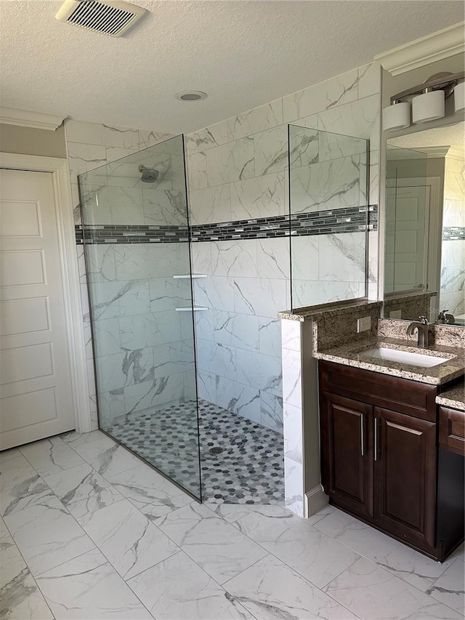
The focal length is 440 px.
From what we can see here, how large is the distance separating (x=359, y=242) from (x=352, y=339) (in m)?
0.62

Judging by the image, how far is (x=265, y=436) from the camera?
3.49m

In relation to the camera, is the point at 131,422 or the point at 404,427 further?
the point at 131,422

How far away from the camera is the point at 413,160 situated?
8.11ft

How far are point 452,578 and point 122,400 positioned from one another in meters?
2.39

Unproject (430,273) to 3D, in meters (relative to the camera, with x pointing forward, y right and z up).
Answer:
(2.45, 1.10, 0.20)

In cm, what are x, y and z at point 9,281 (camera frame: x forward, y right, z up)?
(334, -169, 21)

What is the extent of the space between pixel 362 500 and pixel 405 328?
0.99 meters

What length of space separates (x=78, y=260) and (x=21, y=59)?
155cm

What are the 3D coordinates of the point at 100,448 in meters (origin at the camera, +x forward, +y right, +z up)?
(3.41, -1.02, -1.07)

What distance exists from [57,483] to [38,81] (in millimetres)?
2525

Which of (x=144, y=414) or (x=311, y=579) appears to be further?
(x=144, y=414)

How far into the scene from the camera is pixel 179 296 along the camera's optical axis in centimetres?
259

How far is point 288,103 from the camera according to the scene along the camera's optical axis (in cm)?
312

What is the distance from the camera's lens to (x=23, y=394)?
3477 mm

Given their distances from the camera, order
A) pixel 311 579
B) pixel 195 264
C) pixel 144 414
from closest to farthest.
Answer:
pixel 311 579 → pixel 144 414 → pixel 195 264

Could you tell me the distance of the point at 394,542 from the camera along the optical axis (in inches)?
86.6

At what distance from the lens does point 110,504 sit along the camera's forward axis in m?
2.65

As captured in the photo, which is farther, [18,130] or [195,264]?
[195,264]

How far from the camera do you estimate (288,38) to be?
2.24 meters

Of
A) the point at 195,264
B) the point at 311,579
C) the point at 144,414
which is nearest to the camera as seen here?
the point at 311,579

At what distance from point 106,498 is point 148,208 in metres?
1.81

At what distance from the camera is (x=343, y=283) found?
8.96ft
